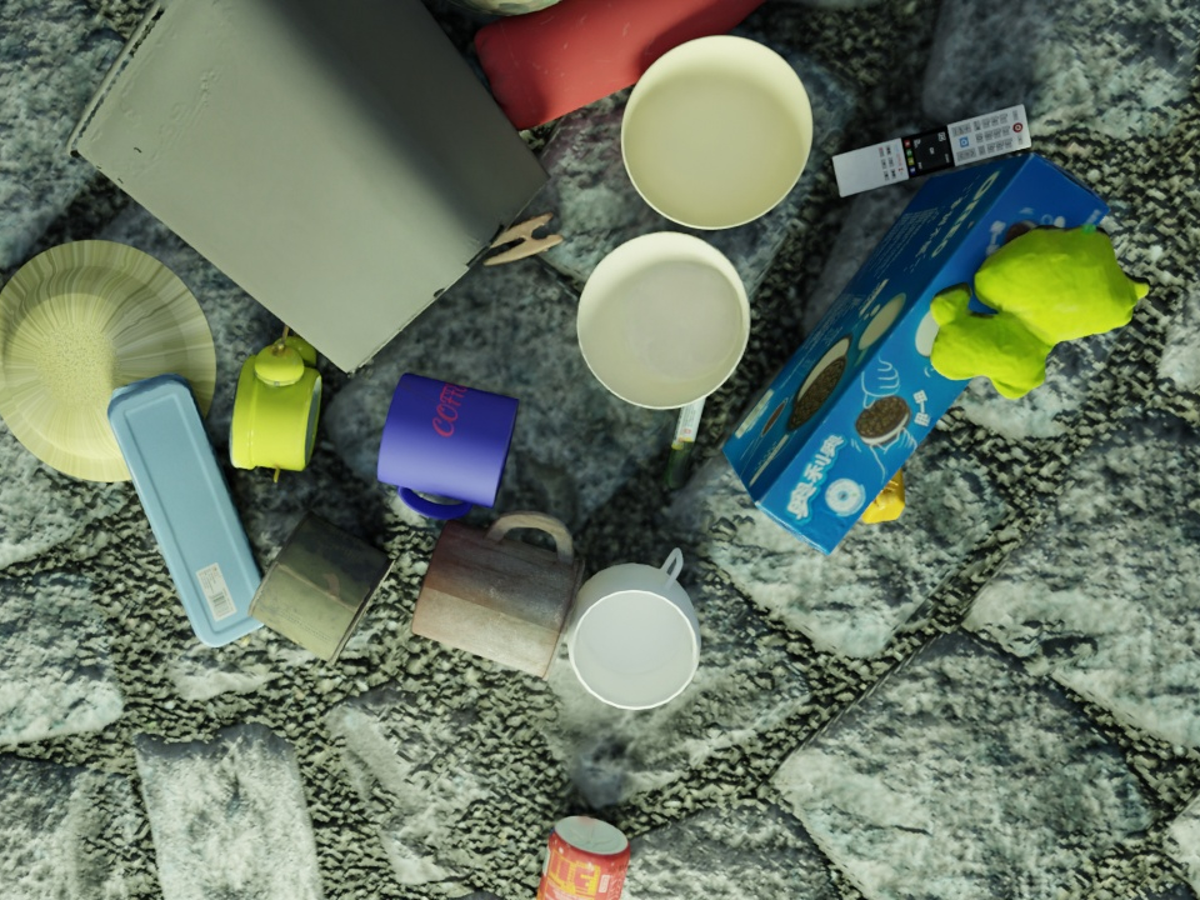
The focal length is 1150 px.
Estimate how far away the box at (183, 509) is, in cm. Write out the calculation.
Edge pixels: (140, 380), (238, 638)
Real size ~ 20.7 cm
Apparent size = sqrt((238 - 140)**2 + (638 - 380)**2) = 276 px
Distance from the camera = focal length * real size / apparent size = 1150 * 20.7 / 276 = 86.2 cm
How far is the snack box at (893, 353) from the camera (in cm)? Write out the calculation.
Edge pixels: (1045, 158), (761, 511)
Real size ~ 28.0 cm
Apparent size = sqrt((1045 - 761)**2 + (511 - 158)**2) = 453 px
Distance from the camera = focal length * real size / apparent size = 1150 * 28.0 / 453 = 71.1 cm
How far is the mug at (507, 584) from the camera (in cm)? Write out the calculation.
Edge pixels: (527, 512), (478, 656)
Real size ~ 10.8 cm
Apparent size = sqrt((527 - 478)**2 + (656 - 512)**2) = 152 px
Distance from the camera = focal length * real size / apparent size = 1150 * 10.8 / 152 = 81.7 cm
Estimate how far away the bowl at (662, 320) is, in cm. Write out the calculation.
Edge pixels: (662, 232), (662, 410)
Real size ~ 12.1 cm
Apparent size = 410 - 232 = 178 px
Distance from the camera = focal length * real size / apparent size = 1150 * 12.1 / 178 = 78.2 cm
